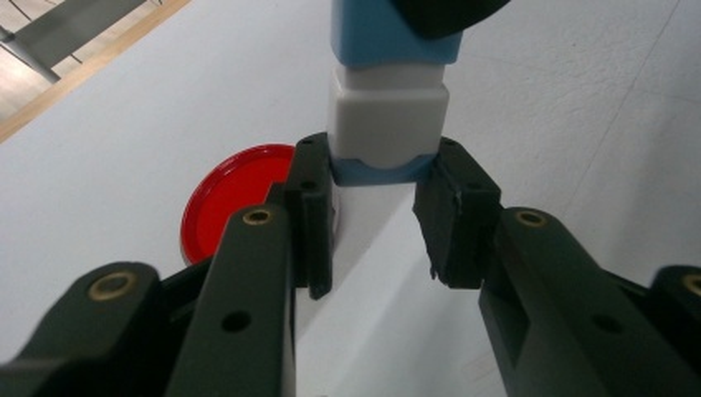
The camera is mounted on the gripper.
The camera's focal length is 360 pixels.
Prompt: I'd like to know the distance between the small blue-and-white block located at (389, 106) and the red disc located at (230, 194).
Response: 11.8 cm

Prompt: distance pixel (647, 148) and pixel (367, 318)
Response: 14.1 cm

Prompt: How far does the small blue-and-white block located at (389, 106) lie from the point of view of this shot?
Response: 9.0 cm

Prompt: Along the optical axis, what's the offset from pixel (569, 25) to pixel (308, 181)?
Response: -12.2 cm

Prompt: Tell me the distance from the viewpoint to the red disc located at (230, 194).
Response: 18.3 cm

